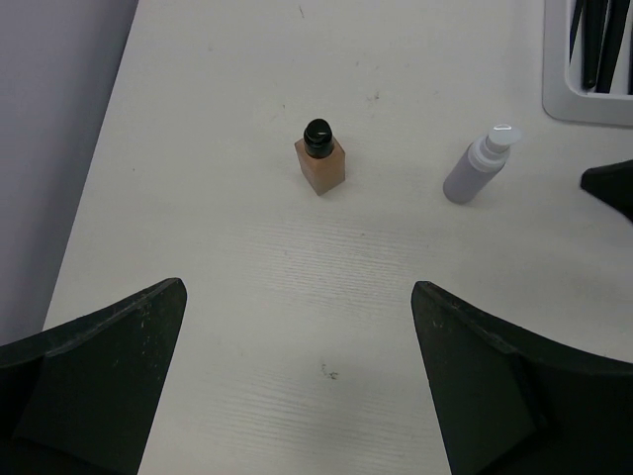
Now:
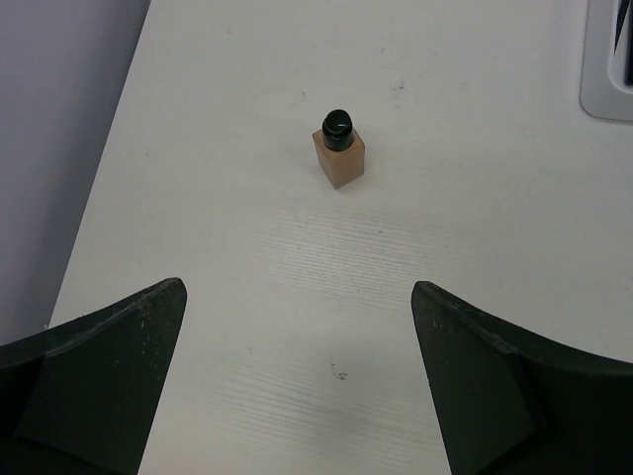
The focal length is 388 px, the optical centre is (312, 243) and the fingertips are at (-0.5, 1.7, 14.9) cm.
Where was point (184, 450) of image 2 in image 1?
[181, 457]
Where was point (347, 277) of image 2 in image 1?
[334, 279]
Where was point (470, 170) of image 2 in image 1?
[445, 173]
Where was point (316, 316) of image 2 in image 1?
[306, 318]
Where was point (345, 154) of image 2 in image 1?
[326, 161]
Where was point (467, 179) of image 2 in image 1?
[442, 182]
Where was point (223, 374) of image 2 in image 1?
[216, 380]
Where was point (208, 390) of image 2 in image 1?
[202, 396]
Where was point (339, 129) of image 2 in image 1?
[320, 137]
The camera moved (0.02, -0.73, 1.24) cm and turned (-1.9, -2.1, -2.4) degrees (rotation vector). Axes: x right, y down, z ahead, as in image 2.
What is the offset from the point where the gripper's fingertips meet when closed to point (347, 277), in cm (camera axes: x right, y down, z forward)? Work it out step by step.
Match in image 1: (334, 279)
Lens distortion: small, but the shift is too small to rely on once the turn is undone
Depth ≈ 34.4 cm
Right of the camera = (x - centre x) · depth / focal length = (347 - 312) · 34.4 / 388 = 3.1 cm
Down from the camera = (y - centre y) · depth / focal length = (277 - 243) · 34.4 / 388 = 3.0 cm
From the fingertips = (right, down, depth) - fingertips = (3.1, 3.0, 34.4) - (-0.5, 1.7, 14.9) = (3.6, 1.3, 19.5) cm
Between the fingers? no
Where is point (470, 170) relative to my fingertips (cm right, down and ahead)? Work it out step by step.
Match in image 1: (445, 173)
Lens distortion: small
With the camera's turn undone = (445, 173) rotated by (1.9, 2.1, 2.4) degrees = (465, 165)
Parallax in x = 465 - 470 = -5 px, too small to triangulate
Depth ≈ 34.8 cm
Right of the camera = (x - centre x) · depth / focal length = (470 - 312) · 34.8 / 388 = 14.2 cm
Down from the camera = (y - centre y) · depth / focal length = (170 - 243) · 34.8 / 388 = -6.5 cm
From the fingertips = (right, down, depth) - fingertips = (14.2, -6.5, 34.8) - (-0.5, 1.7, 14.9) = (14.7, -8.2, 19.9) cm
Between the fingers? no
